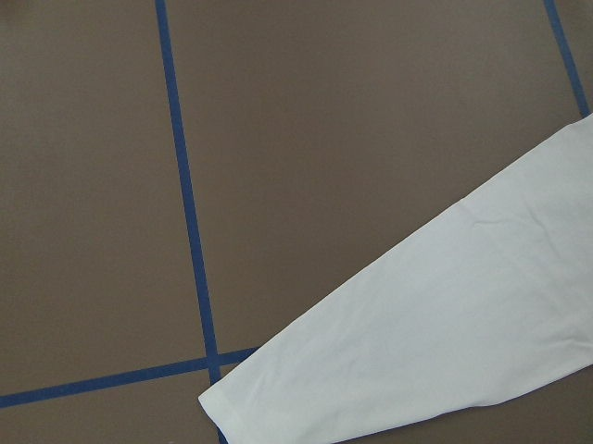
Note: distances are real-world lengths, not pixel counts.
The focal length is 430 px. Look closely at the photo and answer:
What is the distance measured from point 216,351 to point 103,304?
0.360ft

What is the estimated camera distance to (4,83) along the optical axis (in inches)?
16.56

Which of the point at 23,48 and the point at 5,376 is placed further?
the point at 23,48

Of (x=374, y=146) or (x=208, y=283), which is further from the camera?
(x=374, y=146)

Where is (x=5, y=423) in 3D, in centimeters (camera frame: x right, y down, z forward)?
(-24.9, 17.0, 36.5)

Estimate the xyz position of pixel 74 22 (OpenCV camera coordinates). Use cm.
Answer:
(-22.5, -20.5, 43.4)

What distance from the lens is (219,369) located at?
1.242ft

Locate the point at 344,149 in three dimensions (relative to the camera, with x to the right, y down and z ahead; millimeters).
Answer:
(46, -73, 417)

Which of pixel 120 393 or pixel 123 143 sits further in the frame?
pixel 123 143

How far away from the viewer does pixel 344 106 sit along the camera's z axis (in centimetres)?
42.5

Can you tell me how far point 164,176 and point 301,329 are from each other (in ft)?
0.630

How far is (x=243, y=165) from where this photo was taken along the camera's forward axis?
41.2 centimetres

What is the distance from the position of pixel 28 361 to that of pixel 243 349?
18.7 centimetres

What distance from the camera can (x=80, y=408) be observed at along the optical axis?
36.9cm

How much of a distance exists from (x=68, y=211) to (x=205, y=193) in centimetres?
12.7

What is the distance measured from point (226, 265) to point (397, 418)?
0.201 meters

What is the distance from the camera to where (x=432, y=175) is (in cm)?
41.4

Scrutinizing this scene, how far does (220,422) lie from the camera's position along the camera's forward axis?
14.45 inches

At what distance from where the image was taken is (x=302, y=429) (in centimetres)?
36.7

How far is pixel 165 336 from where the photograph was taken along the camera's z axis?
381mm

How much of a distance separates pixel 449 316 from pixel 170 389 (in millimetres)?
255
